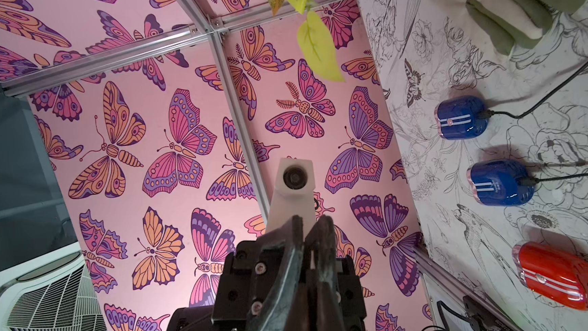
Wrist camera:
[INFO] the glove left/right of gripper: Right.
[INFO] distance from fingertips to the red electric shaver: 297 millimetres.
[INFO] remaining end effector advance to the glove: 192 millimetres.
